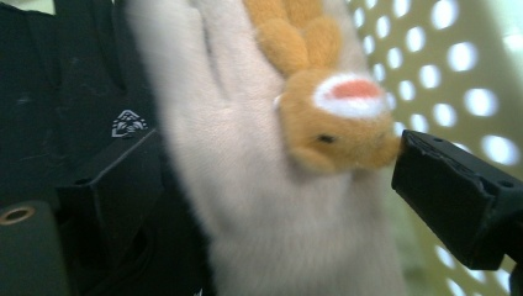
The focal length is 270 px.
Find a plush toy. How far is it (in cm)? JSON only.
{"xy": [292, 221], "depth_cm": 9.7}
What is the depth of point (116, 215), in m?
0.07
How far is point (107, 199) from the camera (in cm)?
6.7
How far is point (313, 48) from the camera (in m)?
0.11
